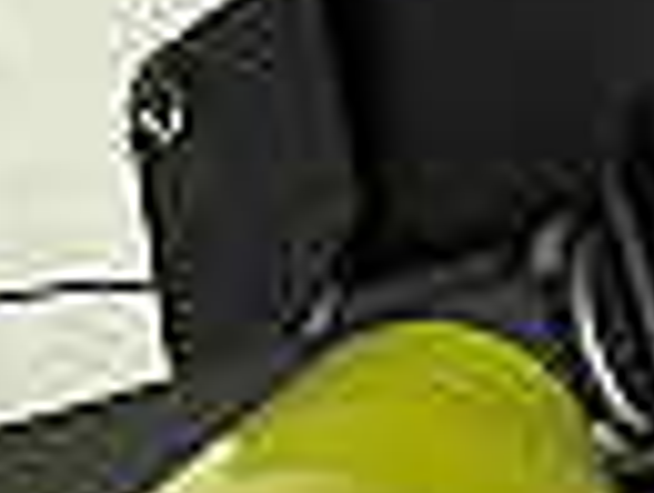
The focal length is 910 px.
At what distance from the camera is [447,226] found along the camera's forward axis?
593mm

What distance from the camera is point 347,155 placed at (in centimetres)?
61.8

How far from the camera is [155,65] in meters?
0.745

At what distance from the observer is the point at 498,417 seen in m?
0.163

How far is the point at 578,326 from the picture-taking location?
1.315 feet

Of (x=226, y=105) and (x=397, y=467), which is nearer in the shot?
(x=397, y=467)

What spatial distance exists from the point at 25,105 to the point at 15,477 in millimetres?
1190

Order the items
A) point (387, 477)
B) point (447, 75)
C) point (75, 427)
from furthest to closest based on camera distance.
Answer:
1. point (447, 75)
2. point (75, 427)
3. point (387, 477)

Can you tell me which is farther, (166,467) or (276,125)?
(276,125)

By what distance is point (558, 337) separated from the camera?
0.393 m

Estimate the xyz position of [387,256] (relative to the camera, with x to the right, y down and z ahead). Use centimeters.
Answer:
(4.1, 0.7, 60.8)

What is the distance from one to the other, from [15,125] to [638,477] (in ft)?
3.828

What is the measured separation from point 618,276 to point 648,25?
0.452ft

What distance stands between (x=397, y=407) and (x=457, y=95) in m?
0.457

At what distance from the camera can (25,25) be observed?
1.343 meters

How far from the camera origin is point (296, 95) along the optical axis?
651 mm

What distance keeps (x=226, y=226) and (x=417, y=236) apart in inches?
6.47

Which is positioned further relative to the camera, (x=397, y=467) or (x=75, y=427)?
(x=75, y=427)

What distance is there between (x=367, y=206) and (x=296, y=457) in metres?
0.478

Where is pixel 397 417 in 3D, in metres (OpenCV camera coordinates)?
(0.012, 0.030, 0.158)

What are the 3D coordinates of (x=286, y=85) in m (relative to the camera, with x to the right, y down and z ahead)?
(-0.027, -0.115, 0.659)

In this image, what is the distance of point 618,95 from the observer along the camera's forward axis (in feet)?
1.536

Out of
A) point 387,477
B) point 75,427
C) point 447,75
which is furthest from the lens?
point 447,75
